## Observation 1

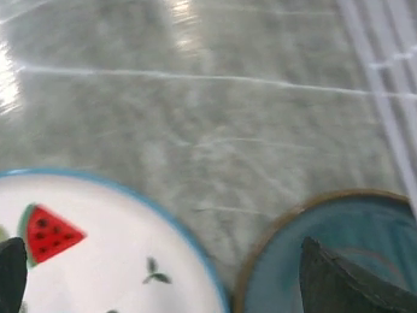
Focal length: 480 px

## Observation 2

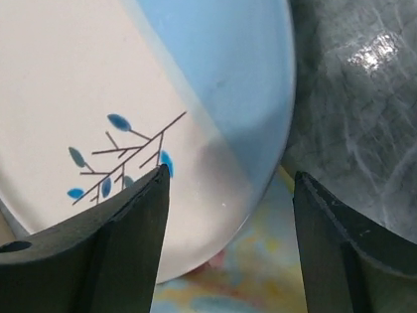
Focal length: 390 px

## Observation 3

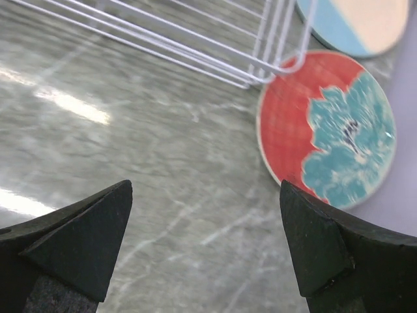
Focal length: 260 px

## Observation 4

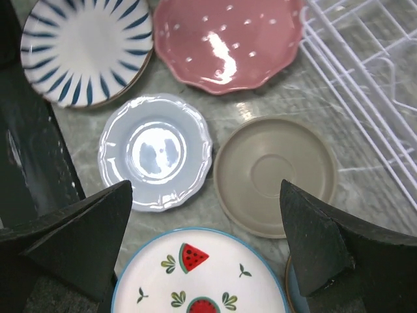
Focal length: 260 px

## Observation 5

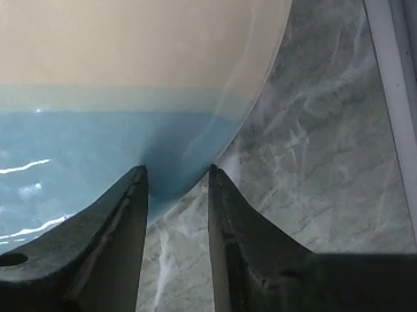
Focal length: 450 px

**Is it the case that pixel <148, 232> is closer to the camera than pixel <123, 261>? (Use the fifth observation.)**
No

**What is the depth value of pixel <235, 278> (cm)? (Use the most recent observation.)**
6.3 centimeters

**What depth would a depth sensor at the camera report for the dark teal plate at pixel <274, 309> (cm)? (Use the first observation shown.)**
27.2 centimeters

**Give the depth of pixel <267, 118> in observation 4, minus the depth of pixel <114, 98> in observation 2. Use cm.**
12.0 centimeters

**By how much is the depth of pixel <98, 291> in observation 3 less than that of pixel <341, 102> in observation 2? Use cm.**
4.4 centimeters

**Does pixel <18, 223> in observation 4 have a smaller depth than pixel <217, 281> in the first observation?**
No

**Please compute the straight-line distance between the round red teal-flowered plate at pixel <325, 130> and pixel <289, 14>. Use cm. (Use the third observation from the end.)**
17.9 centimeters

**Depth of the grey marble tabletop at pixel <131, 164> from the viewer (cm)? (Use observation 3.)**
30.6 centimeters

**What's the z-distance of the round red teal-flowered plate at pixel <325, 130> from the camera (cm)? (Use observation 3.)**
36.2 centimeters

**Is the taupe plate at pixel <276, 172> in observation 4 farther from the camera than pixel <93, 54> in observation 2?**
Yes

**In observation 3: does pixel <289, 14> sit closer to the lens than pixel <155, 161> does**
No

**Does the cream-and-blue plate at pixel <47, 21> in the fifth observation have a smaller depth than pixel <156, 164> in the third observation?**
Yes

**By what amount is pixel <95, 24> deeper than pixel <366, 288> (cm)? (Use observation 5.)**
9.3 centimeters

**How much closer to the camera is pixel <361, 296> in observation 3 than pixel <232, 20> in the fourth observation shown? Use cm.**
27.1 centimeters

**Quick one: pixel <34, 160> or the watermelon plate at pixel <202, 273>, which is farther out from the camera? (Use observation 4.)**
Pixel <34, 160>

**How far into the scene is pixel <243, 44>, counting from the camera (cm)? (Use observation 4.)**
33.4 centimeters

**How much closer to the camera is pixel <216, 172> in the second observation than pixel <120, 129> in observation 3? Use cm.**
13.7 centimeters

